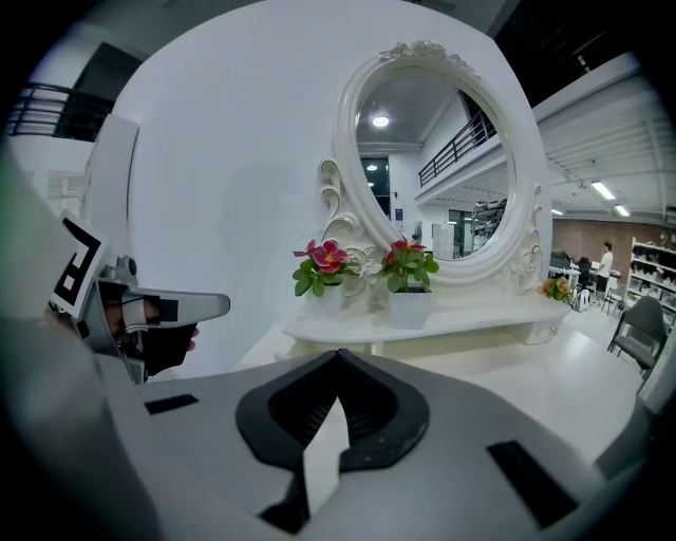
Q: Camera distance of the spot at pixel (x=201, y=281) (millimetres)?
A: 443 mm
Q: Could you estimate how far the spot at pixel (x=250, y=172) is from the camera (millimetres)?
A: 354 mm
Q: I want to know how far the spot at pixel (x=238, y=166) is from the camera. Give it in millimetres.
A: 351 mm
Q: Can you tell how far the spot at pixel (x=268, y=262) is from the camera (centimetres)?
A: 40.7 cm
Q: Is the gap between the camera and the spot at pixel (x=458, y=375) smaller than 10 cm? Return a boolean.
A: false
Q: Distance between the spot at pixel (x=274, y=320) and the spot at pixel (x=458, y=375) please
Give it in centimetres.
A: 46.6 cm
